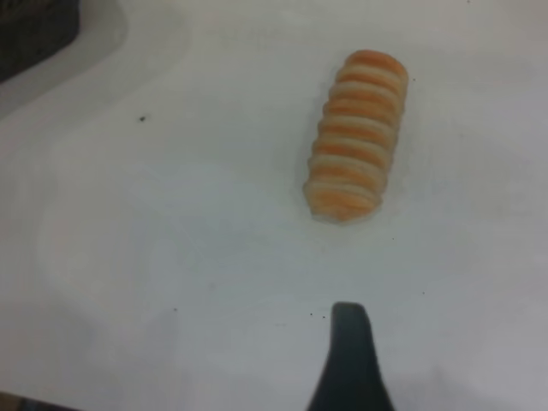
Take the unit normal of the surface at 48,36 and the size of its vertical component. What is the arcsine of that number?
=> 2°
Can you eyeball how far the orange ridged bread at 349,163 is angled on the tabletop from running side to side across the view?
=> 74°
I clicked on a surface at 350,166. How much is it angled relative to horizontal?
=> 12°
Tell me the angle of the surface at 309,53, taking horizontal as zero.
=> 0°
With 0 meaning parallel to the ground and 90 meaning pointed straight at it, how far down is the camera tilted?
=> 70°
